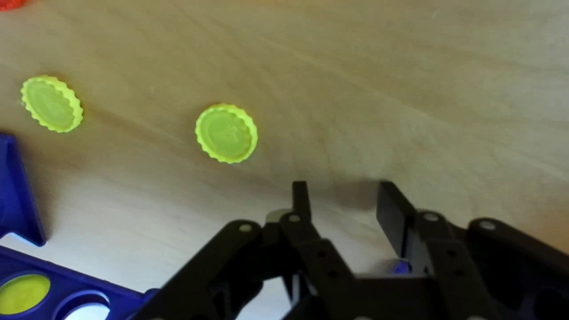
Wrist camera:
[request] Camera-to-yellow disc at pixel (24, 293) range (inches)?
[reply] Approx. 6.8 inches
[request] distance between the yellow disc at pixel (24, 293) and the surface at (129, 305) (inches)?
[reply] Approx. 2.1 inches
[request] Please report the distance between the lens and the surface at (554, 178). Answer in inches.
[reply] Approx. 5.9 inches
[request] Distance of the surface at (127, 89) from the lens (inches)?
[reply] Approx. 6.7 inches
